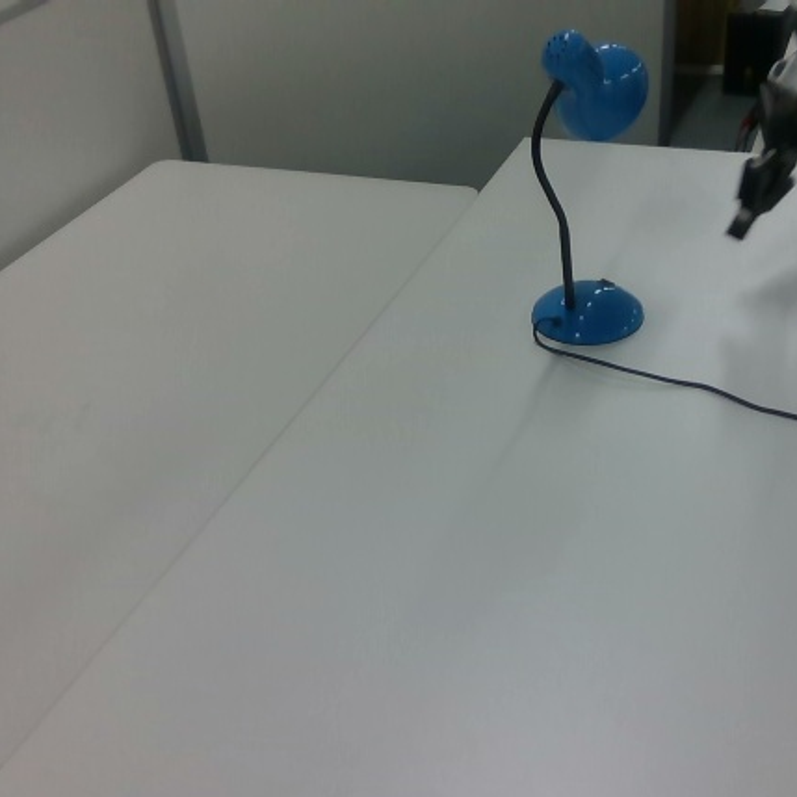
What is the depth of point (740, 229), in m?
1.391
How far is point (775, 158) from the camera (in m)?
1.334
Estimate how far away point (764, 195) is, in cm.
136.9
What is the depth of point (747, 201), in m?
1.365
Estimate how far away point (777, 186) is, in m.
1.370
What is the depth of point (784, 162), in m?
1.358
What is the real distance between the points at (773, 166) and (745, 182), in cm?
3.7
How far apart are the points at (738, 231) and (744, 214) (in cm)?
2.1
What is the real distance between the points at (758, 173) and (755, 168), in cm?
0.8
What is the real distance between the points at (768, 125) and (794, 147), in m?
0.041
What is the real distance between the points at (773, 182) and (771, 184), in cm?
0.3
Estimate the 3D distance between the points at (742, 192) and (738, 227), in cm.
4.7
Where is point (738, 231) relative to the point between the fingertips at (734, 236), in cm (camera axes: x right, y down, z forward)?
0.0, -0.3, -1.8
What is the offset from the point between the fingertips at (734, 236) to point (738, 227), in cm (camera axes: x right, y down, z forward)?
0.0, -0.8, -1.9
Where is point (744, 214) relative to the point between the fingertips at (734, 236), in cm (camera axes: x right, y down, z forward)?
0.6, -2.4, -2.0
